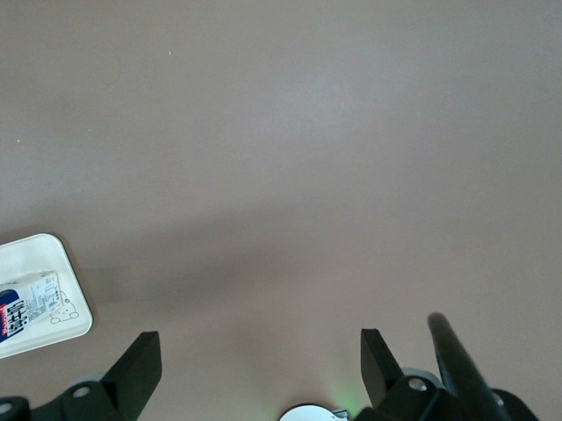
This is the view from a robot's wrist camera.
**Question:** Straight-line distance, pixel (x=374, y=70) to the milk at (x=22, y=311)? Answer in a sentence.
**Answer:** In the real scene, pixel (x=374, y=70) and the milk at (x=22, y=311) are separated by 743 millimeters, point to point.

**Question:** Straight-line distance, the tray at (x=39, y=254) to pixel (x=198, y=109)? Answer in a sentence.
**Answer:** In the real scene, the tray at (x=39, y=254) and pixel (x=198, y=109) are separated by 422 millimeters, point to point.

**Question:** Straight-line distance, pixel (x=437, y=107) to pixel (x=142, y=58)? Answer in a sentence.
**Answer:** In the real scene, pixel (x=437, y=107) and pixel (x=142, y=58) are separated by 548 millimeters, point to point.

